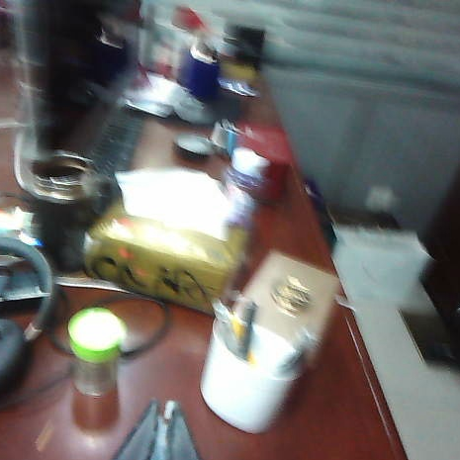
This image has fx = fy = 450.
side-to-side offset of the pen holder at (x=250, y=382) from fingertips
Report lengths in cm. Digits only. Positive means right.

+5.1

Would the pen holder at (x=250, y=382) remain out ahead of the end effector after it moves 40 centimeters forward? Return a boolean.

False

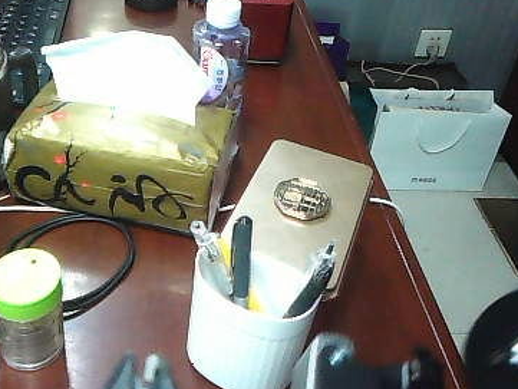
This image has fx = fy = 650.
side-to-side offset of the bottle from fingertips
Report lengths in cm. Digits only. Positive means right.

-11.3

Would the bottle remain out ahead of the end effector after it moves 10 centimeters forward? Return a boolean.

True

